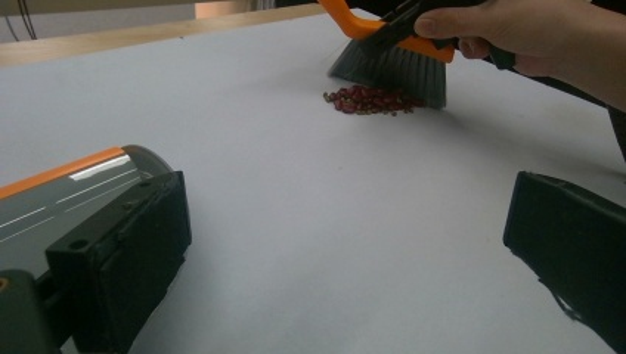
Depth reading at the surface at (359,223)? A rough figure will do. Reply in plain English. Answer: The photo places the surface at (359,223) at a depth of 225 mm.
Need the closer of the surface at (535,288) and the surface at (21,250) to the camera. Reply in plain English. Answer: Checking the surface at (535,288) against the surface at (21,250), the one with less depth is the surface at (21,250).
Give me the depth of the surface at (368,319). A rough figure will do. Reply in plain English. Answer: The estimated depth of the surface at (368,319) from the camera is 174 mm.
